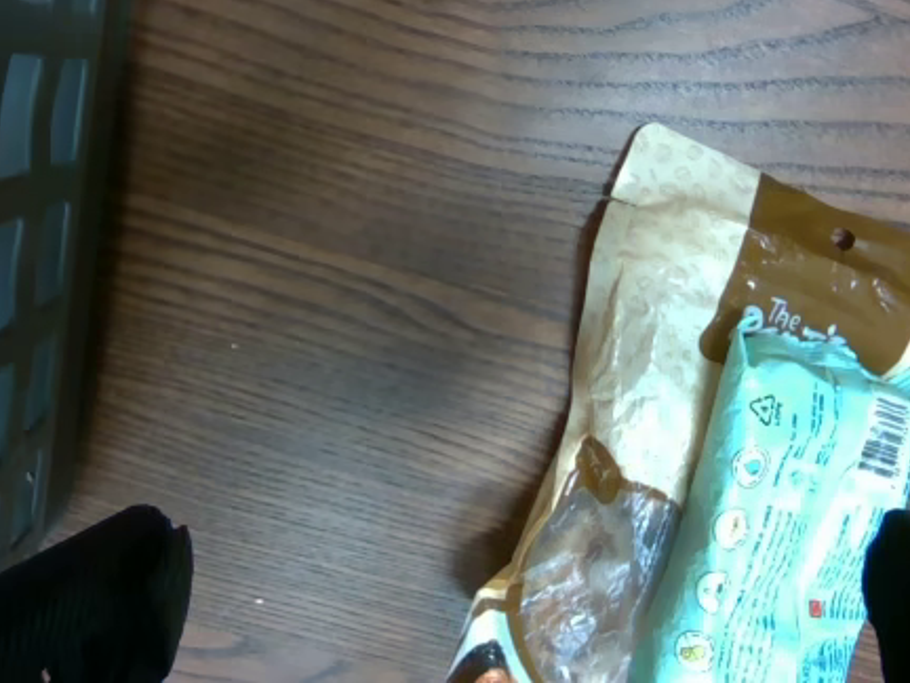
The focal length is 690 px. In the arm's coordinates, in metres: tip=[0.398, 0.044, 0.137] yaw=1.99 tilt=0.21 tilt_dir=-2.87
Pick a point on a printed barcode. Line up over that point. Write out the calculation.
Printed barcode: at (892, 418)
Going straight down, the gripper lands at: (489, 298)
Offset right in the picture ≈ 0.127 m
Offset up in the picture ≈ -0.030 m
Picture right, in the arm's axes = (cos(yaw), sin(yaw)) = (cos(1.99), sin(1.99)) = (-0.407, 0.913)
Picture up, in the arm's axes = (-sin(yaw), cos(yaw)) = (-0.913, -0.407)
Move = offset right · picture right + offset up · picture up = 0.127 · (-0.407, 0.913) + (-0.030) · (-0.913, -0.407) = (-0.024, 0.128) m
Target = tip + move = (0.398, 0.044) + (-0.024, 0.128) = (0.374, 0.172) m
Distance to move = √((-0.024)² + 0.128²) = 0.130 m
Lined up to begin with (within 0.02 m)? 0.130 ≥ 0.02, so no
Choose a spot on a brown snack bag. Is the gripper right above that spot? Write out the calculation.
Brown snack bag: at (723, 249)
Going straight down, the gripper lands at: (489, 298)
Offset right in the picture ≈ 0.073 m
Offset up in the picture ≈ 0.021 m
Picture right, in the arm's axes = (cos(yaw), sin(yaw)) = (cos(1.99), sin(1.99)) = (-0.407, 0.913)
Picture up, in the arm's axes = (-sin(yaw), cos(yaw)) = (-0.913, -0.407)
Move = offset right · picture right + offset up · picture up = 0.073 · (-0.407, 0.913) + 0.021 · (-0.913, -0.407) = (-0.049, 0.058) m
Target = tip + move = (0.398, 0.044) + (-0.049, 0.058) = (0.349, 0.102) m
Distance to move = √((-0.049)² + 0.058²) = 0.076 m
Lined up (within 0.02 m)? 0.076 ≥ 0.02, so no
